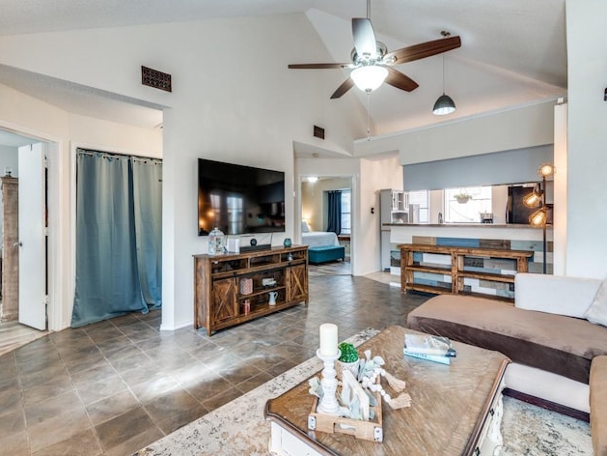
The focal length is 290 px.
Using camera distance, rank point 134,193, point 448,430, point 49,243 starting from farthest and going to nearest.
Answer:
point 134,193, point 49,243, point 448,430

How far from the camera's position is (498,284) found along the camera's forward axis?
14.2 ft

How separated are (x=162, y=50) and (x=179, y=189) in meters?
1.51

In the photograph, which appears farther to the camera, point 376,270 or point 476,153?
point 376,270

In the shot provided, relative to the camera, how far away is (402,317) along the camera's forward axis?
147 inches

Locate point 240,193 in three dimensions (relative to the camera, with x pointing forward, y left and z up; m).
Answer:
(3.78, 0.81, 0.44)

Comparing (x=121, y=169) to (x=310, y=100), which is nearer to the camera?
(x=121, y=169)

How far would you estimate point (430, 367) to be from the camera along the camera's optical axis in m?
1.57

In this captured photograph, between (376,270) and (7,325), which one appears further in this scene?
(376,270)

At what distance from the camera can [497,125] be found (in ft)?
14.8

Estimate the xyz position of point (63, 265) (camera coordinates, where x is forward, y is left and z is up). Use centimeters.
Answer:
(336, 274, -42)

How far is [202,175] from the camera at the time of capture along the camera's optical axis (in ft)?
11.2

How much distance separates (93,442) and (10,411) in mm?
791

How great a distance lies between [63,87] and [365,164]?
17.2 feet

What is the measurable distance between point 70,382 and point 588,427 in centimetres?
351

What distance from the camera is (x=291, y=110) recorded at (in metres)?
4.75

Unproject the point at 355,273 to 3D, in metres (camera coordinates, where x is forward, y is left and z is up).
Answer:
(6.42, -1.14, -1.00)

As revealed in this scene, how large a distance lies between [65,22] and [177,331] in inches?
119

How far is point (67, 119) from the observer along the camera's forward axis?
3.38m

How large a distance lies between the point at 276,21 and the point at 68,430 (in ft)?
16.8

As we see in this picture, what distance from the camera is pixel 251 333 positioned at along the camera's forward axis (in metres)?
3.21

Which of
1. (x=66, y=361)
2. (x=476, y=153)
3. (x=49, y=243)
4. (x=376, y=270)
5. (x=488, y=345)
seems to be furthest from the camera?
(x=376, y=270)

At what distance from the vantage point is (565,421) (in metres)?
1.80
